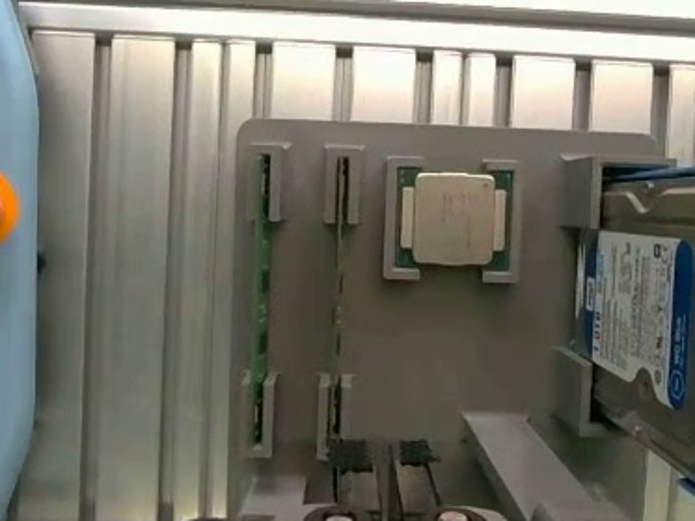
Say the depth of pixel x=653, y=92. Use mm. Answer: Close to 368 mm.
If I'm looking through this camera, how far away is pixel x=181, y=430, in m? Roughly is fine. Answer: It's roughly 0.37 m from the lens.
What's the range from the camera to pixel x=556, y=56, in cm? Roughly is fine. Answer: That's 36 cm.
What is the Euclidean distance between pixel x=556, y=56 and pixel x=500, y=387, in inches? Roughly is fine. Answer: ~7 in
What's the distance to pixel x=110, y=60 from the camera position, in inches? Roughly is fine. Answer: Depth: 14 in.
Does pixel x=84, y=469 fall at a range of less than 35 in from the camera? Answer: Yes
